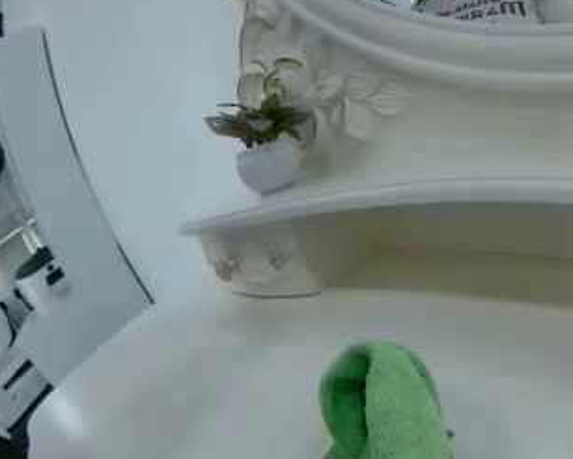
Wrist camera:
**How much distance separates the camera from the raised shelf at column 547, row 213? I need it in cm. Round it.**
17

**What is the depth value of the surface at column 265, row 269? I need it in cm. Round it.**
28

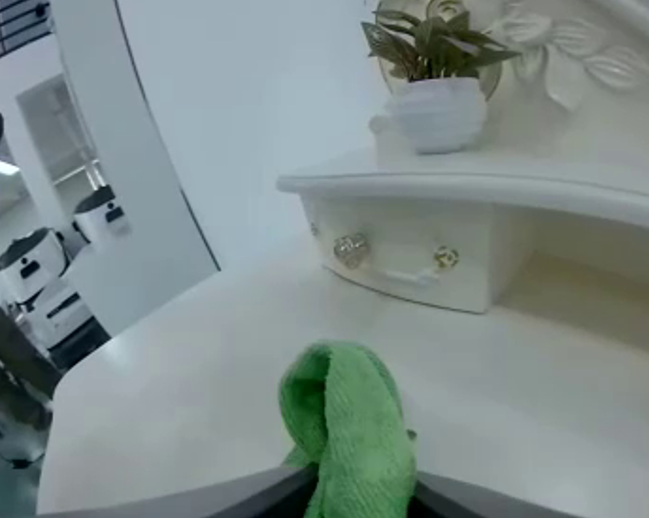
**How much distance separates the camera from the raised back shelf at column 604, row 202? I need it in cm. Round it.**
8

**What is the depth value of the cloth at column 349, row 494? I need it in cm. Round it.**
6

